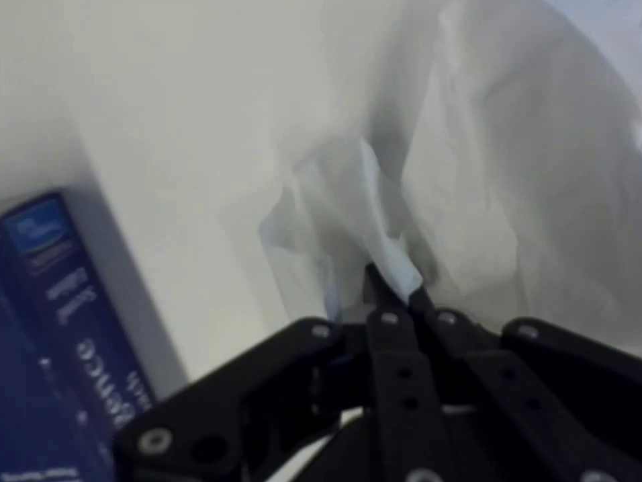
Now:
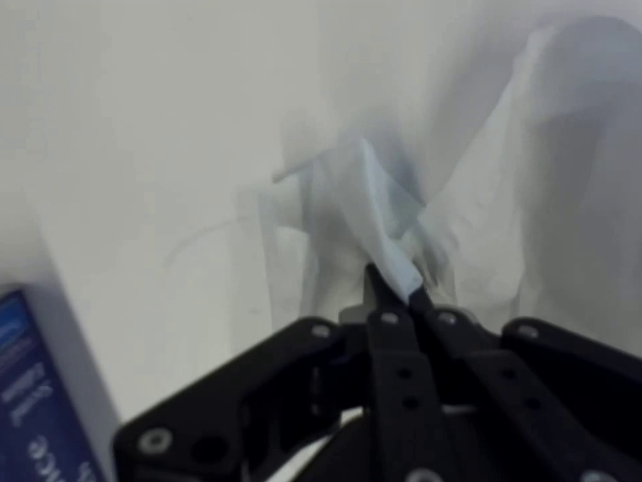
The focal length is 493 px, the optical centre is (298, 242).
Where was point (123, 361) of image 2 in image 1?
[167, 266]
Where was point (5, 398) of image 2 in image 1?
[50, 295]
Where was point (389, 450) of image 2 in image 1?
on the gripper
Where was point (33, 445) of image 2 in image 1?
[81, 346]
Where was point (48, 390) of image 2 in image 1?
[91, 295]
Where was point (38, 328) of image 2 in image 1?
[79, 233]
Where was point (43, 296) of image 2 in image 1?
[82, 200]
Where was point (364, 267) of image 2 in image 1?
moved
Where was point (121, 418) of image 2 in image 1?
[167, 328]
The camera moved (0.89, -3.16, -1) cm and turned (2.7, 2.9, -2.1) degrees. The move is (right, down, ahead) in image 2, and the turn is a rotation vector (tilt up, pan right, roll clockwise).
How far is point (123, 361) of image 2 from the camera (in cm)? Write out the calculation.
Same point in image 1: (167, 266)
Lens distortion: small
Corrected for the turn = (167, 266) rotated by (-2.7, -2.9, 2.1) degrees = (138, 285)
Shift in y = 285 - 361 = -76 px
Pixels from centre = 285 - 242 = 43 px
Depth = (focal length × move down - pixels from centre × move ahead) / shift = (493 × (-3.16) - 43 × (-1)) / (-76) = (-1557.88 - (-43)) / (-76) = -1514.88 / (-76) = 19.9 cm
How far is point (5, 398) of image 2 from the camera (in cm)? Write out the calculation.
Same point in image 1: (50, 295)
Lens distortion: small
Corrected for the turn = (50, 295) rotated by (-2.7, -2.9, 2.1) degrees = (14, 311)
Shift in y = 311 - 398 = -87 px
Pixels from centre = 311 - 242 = 69 px
Depth = (focal length × move down - pixels from centre × move ahead) / shift = (493 × (-3.16) - 69 × (-1)) / (-87) = (-1557.88 - (-69)) / (-87) = -1488.88 / (-87) = 17.1 cm
